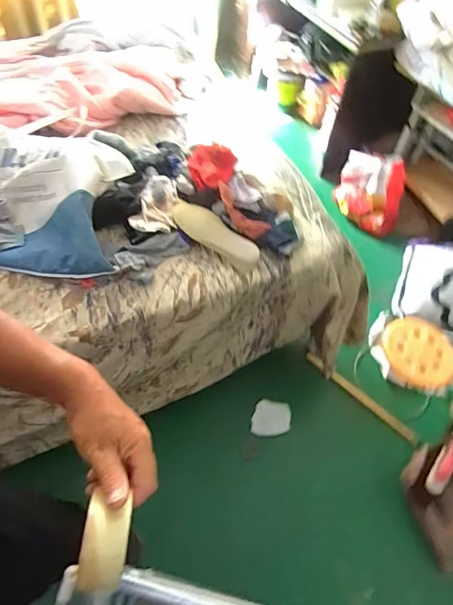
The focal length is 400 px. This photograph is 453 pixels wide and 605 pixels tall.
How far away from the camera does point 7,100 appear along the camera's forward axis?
116.6cm

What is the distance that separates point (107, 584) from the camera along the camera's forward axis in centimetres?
41.4

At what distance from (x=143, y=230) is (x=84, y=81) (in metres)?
0.696

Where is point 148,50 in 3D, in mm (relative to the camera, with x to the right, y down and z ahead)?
(-301, -964, 1368)

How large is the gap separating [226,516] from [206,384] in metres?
0.583

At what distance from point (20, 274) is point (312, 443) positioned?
123.9cm

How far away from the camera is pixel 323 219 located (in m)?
1.131

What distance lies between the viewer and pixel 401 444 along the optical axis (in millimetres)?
1519

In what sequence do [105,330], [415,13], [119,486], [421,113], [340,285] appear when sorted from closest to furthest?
[119,486] < [105,330] < [340,285] < [415,13] < [421,113]

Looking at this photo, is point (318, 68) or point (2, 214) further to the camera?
point (318, 68)

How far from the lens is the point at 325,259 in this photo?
102.6cm

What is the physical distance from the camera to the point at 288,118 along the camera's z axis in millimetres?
2564

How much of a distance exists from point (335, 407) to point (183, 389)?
67.6 cm

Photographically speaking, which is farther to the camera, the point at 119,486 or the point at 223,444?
the point at 223,444

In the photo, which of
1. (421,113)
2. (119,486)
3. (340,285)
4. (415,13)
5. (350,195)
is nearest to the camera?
(119,486)

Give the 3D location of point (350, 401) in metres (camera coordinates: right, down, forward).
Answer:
(0.469, 0.355, 1.623)

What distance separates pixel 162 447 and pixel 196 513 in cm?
27.3

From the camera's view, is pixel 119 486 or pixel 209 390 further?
pixel 209 390

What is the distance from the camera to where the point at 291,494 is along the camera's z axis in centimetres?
161.1

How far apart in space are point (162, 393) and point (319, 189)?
1506 millimetres

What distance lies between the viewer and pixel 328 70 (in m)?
2.244

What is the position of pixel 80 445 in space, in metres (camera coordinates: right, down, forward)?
(-0.150, 0.140, 0.435)

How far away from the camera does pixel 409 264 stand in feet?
5.270
